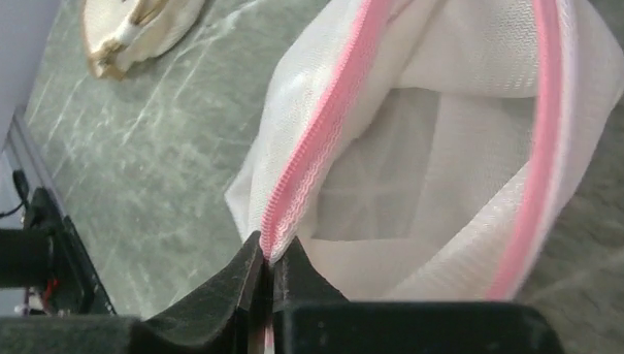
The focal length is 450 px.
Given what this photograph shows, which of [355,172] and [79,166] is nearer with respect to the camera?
[355,172]

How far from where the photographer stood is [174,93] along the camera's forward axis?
1.179ft

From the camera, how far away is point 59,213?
1.606ft

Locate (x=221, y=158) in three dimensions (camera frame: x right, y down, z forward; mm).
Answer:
(-63, -13, 308)

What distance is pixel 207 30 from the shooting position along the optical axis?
0.34 meters

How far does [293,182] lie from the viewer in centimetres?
11.5

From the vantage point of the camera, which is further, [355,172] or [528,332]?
[355,172]

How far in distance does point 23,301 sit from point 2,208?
19.7 centimetres

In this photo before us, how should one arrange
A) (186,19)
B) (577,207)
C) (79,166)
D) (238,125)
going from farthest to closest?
(79,166) > (186,19) > (238,125) > (577,207)

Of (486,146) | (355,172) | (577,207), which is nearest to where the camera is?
(577,207)

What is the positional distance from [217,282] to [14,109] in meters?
0.69

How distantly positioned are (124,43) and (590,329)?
13.64 inches

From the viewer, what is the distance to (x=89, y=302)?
0.40 meters

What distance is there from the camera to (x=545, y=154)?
0.12 metres

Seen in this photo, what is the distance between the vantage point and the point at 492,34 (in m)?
0.17

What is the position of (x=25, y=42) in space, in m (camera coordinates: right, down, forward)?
(-0.396, -0.185, 0.600)

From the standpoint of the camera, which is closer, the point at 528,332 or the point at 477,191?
the point at 528,332

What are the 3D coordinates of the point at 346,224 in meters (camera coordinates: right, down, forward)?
(0.017, 0.024, 0.223)

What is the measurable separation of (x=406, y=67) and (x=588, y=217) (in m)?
0.09

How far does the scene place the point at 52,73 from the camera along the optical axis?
568mm

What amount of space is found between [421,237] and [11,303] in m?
0.55

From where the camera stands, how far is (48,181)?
524 millimetres

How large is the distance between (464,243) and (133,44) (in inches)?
12.18
